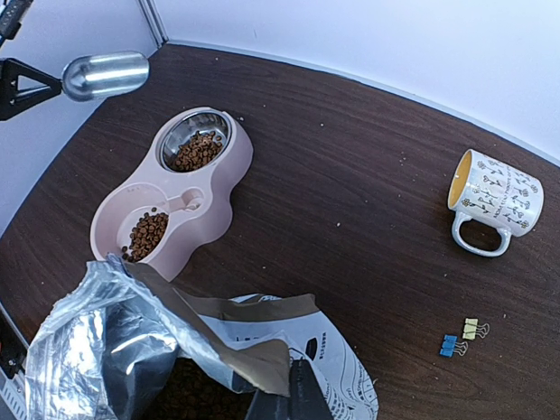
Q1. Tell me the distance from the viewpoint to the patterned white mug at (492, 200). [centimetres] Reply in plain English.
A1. Its depth is about 31.5cm.

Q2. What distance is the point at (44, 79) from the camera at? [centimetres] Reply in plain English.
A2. Close to 25.6cm.

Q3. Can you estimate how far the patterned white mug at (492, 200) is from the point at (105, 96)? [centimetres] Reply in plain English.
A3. I'd say 50.1cm.

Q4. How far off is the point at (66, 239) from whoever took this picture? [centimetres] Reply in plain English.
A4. Around 43.7cm.

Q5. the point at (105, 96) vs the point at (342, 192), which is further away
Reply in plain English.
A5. The point at (342, 192) is the farther one.

